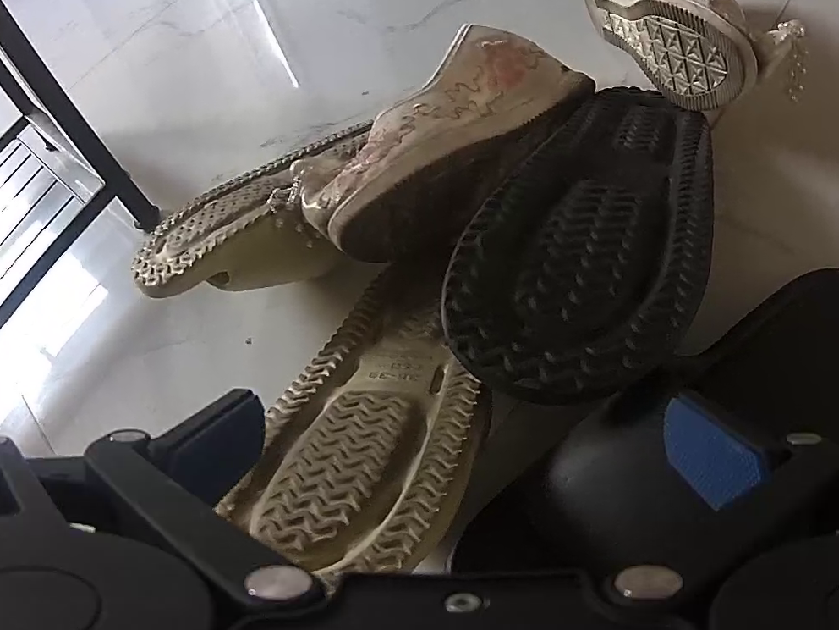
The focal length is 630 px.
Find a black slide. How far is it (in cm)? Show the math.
Location: (578, 274)
Opposite edges: (489, 197), (700, 302)
Size in the image = √((700 - 489)² + (302 - 197)²) = 236 px
Actual size ≈ 11.6 cm
Distance from the camera = focal length × actual size / size in the image = 630 × 11.6 / 236 = 31.0 cm
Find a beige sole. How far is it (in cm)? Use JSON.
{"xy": [357, 481], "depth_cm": 25.4}
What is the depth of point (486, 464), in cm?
32.3
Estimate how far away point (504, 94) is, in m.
0.420
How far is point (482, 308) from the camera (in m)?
0.278
